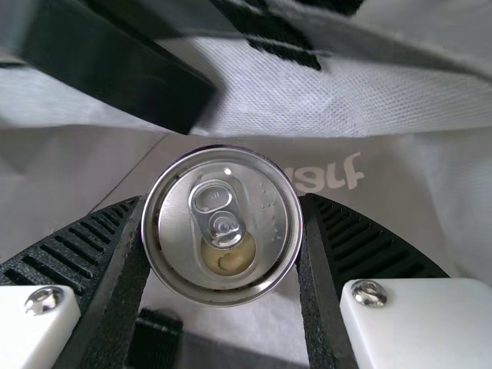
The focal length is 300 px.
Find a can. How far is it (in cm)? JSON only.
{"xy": [223, 215], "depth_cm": 9.8}
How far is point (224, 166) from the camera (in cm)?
10.1
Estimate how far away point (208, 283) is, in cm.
10.1
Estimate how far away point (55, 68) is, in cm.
9.2
